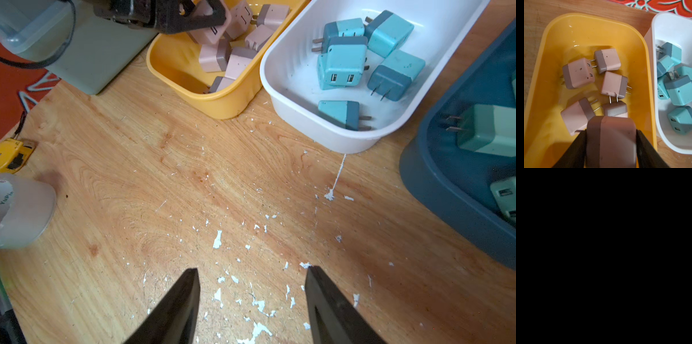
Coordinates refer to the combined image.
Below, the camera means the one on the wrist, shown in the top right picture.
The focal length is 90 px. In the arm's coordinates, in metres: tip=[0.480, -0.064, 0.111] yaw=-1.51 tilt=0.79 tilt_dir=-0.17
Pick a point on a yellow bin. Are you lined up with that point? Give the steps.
Yellow bin: at (564, 36)
Where the gripper would land, going straight down: (609, 134)
Gap right in the picture ≈ -0.071 m
Gap up in the picture ≈ 0.141 m
Picture right, in the arm's axes = (cos(yaw), sin(yaw)) = (cos(-1.51), sin(-1.51)) = (0.061, -0.998)
Picture up, in the arm's axes = (-sin(yaw), cos(yaw)) = (0.998, 0.061)
Move = gap right × picture right + gap up × picture up = -0.071 × (0.061, -0.998) + 0.141 × (0.998, 0.061) = (0.136, 0.079) m
Goal = tip + move = (0.480, -0.064) + (0.136, 0.079) = (0.616, 0.015) m
Distance to move = √(0.136² + 0.079²) = 0.157 m
Lined up (within 0.02 m)? 0.157 ≥ 0.02, so no
